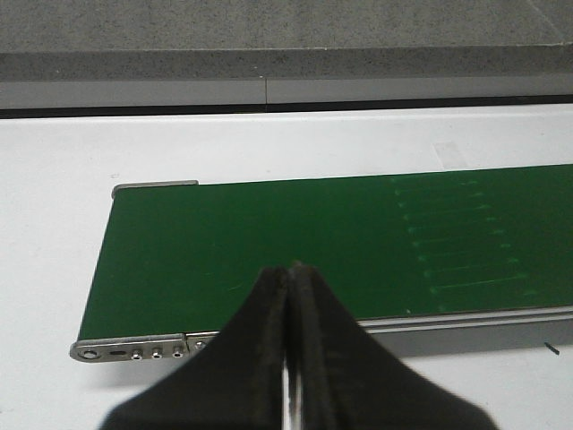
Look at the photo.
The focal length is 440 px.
### Need the closer of the spot at pixel column 218, row 380 and the spot at pixel column 425, row 233 to the camera.
spot at pixel column 218, row 380

### Need the closer of the spot at pixel column 72, row 134 and the spot at pixel column 284, row 261 to the camera.
spot at pixel column 284, row 261

### Need the closer of the spot at pixel column 416, row 352 and the spot at pixel column 339, row 137 to the camera.
spot at pixel column 416, row 352

### please estimate depth for the spot at pixel column 266, row 359
(Unit: inches) Number only.
2.9

### How much distance lies between the spot at pixel column 425, row 233 and the spot at pixel column 266, row 359, point to point? (Unit: inches) Number only.
12.9

